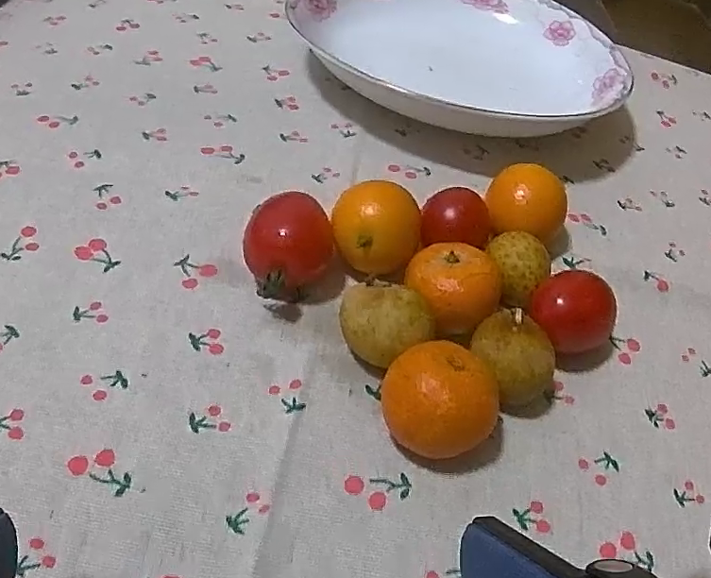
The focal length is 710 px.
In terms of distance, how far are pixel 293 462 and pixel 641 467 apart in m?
0.116

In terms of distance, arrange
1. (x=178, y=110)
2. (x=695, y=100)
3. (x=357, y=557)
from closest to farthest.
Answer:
(x=357, y=557) < (x=178, y=110) < (x=695, y=100)

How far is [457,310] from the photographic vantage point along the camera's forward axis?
0.228m

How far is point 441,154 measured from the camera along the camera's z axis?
1.060 ft

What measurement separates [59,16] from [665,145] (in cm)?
36.1

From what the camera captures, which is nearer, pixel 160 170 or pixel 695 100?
pixel 160 170

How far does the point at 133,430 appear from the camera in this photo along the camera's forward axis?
0.648ft

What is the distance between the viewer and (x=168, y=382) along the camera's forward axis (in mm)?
212

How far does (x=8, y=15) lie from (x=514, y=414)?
371mm

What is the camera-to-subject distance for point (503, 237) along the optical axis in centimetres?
25.4

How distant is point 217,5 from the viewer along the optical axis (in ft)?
1.345

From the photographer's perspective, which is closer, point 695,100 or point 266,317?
point 266,317

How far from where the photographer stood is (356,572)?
0.179m

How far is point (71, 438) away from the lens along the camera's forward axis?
19.2 cm

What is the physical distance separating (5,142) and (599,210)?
27.0 centimetres

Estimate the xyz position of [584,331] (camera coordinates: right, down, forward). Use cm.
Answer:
(7.9, 1.3, 23.2)

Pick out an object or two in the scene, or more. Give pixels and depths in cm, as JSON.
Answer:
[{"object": "white flowered plate", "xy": [464, 46], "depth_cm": 39.4}]

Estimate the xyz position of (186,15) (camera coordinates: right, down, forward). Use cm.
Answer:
(-9.6, -16.7, 39.5)
